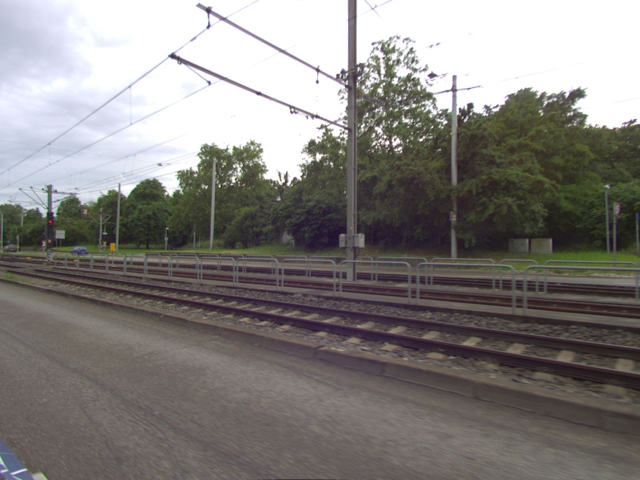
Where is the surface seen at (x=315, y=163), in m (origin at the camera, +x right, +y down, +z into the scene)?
(-0.58, -8.33, 44.73)

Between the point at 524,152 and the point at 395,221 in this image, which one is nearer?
the point at 524,152

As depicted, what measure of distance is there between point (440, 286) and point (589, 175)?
87.3ft

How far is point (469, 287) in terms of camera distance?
1215 centimetres

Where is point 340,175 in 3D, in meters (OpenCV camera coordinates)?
(1.97, -6.20, 39.41)

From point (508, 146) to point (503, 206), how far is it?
6.29 meters

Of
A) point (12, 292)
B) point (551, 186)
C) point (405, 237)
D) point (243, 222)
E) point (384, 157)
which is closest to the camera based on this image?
point (12, 292)

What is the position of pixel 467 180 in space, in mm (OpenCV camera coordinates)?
(9048, -3577, 24982)

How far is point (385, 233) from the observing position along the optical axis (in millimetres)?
30949

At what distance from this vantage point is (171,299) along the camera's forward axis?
10.5 meters

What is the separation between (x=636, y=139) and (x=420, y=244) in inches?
1189

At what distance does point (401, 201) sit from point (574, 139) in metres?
17.0

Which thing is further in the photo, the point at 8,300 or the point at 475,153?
the point at 475,153

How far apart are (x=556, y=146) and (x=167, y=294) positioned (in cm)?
3094

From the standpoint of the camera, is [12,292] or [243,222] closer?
[12,292]

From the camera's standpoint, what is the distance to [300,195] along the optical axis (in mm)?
35837

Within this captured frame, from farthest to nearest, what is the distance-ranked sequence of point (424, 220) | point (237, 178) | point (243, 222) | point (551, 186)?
point (237, 178) > point (243, 222) > point (424, 220) > point (551, 186)

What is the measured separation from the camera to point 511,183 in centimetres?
2350

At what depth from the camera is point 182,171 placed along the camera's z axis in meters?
58.1

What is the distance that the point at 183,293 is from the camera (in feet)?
40.3

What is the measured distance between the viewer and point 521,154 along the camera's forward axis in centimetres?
2612

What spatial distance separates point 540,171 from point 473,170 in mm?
4411

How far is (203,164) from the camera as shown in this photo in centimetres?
5799
